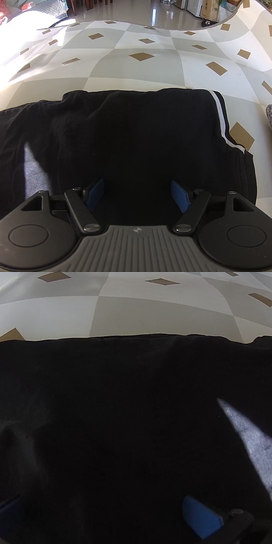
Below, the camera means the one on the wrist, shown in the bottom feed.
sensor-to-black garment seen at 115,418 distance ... 16.7 cm
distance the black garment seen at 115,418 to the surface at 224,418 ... 8.4 cm
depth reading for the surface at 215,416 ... 17.9 cm
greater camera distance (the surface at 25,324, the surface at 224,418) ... the surface at 25,324
